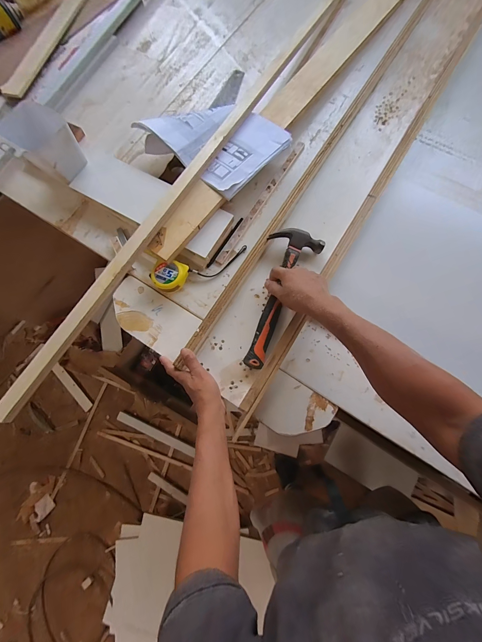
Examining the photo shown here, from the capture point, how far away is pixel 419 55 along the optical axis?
2.092ft

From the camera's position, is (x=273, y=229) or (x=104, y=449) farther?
(x=104, y=449)

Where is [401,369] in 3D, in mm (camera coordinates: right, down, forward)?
(197, 59, 320)

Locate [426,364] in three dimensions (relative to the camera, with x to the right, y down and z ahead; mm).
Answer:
(218, 52, 308)

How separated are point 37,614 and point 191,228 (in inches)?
65.61

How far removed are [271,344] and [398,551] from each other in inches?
11.90

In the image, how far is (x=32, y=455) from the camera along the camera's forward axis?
1.267m

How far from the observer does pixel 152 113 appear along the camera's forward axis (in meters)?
0.659

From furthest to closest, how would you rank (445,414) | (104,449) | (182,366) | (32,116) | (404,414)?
(104,449) > (32,116) > (182,366) > (404,414) > (445,414)

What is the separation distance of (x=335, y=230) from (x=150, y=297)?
1.325ft

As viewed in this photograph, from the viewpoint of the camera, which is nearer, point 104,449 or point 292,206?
point 292,206

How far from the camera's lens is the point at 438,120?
0.616m

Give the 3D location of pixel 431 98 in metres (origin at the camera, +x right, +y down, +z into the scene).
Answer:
(0.419, -0.491, 0.578)

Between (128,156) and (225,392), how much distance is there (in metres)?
0.599

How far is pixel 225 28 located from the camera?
2.329ft

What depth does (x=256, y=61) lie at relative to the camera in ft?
2.226

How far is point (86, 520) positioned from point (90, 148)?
57.28 inches

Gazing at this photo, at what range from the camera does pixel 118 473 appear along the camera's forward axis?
1.201m

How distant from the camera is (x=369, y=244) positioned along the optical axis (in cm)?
65.4

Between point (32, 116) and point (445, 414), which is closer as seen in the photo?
point (445, 414)

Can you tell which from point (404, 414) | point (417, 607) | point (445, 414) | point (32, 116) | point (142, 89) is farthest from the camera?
point (142, 89)

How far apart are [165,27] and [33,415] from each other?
5.303 ft

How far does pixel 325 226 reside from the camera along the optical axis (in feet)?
1.778
